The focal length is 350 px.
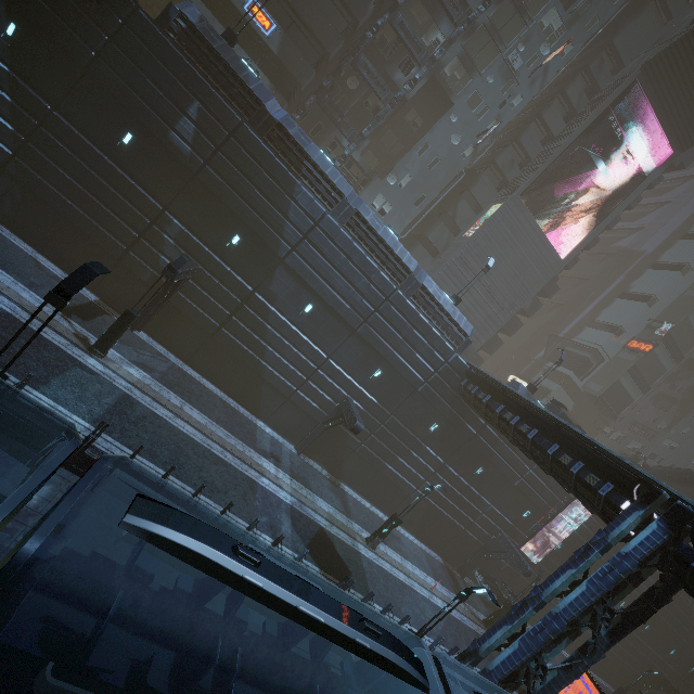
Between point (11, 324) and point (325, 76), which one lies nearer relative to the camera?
point (11, 324)

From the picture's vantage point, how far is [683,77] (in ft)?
99.1

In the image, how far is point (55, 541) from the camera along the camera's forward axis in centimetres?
841

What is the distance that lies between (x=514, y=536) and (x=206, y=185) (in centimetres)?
3358

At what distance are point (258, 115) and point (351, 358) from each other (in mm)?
14160

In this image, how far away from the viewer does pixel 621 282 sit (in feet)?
176

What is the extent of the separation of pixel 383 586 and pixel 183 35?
28.9m

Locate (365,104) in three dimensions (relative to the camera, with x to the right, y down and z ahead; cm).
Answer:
(168, -2147, 3073)

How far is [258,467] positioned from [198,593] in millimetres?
12014

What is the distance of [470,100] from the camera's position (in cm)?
3069

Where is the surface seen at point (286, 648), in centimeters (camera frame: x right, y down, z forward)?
(-110, 554, 637)

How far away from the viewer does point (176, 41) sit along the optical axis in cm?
1641

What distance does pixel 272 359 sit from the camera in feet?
68.9

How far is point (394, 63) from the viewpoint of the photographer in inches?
1134

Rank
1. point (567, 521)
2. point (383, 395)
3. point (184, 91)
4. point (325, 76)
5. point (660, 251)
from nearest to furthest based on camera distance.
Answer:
point (184, 91) → point (383, 395) → point (325, 76) → point (567, 521) → point (660, 251)

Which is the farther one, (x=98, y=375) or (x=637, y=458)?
(x=637, y=458)

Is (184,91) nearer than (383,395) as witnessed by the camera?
Yes

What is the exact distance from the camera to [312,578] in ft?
47.3

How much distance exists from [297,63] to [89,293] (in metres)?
21.5

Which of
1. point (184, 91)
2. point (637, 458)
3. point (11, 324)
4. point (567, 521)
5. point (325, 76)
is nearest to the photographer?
point (11, 324)

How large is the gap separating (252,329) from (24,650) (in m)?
16.9

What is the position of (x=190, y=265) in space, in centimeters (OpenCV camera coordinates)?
(-787, -411, 1744)

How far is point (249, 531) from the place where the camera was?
1371 cm
